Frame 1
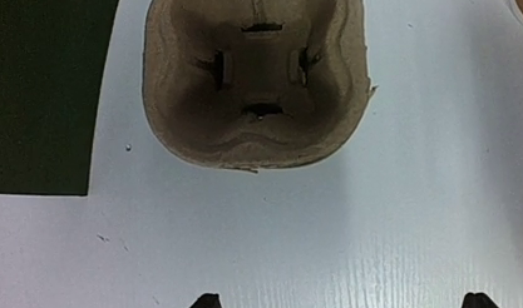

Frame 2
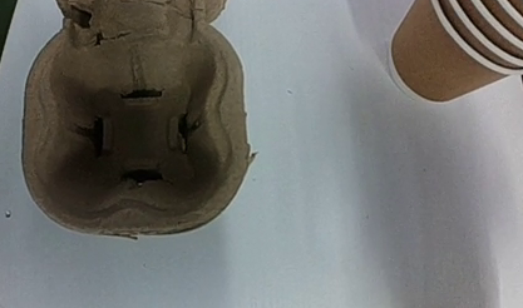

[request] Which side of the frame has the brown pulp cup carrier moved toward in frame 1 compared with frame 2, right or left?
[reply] Right.
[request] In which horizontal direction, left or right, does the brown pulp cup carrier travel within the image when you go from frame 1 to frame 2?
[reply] Left.
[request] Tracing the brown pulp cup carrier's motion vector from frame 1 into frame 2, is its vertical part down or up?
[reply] Down.
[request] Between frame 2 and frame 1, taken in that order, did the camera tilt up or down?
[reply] Down.
